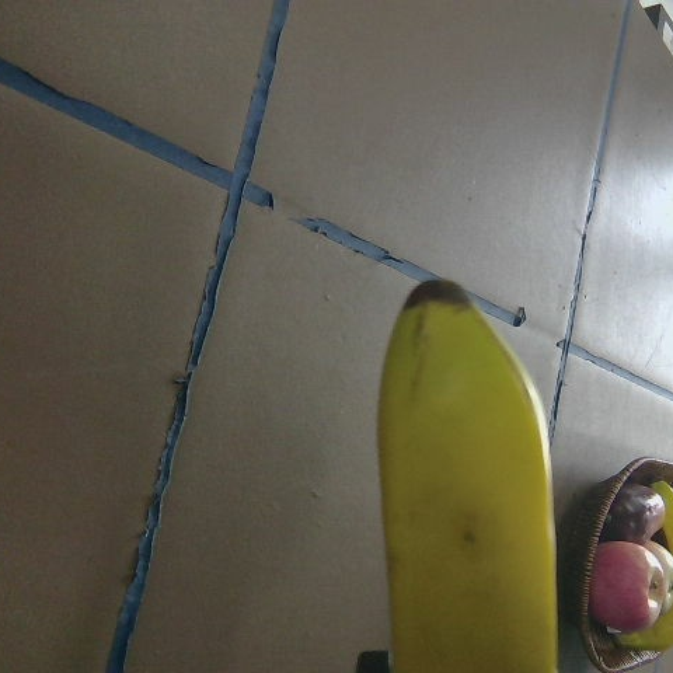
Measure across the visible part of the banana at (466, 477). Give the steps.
Physical size ≈ 3.0 cm
Endpoints: (382, 483), (550, 473)
Size in the image = sqrt((550 - 382)^2 + (483 - 473)^2) = 168 px
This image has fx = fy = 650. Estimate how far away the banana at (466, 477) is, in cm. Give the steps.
Distance from the camera = focal length * physical size / size in the image = 650 * 3.0 / 168 = 11.6 cm
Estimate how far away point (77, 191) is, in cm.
30.0
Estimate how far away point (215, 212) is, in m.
0.353
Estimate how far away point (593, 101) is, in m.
0.663
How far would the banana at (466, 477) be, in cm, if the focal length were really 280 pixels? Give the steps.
Distance from the camera = focal length * physical size / size in the image = 280 * 3.0 / 168 = 5.0 cm
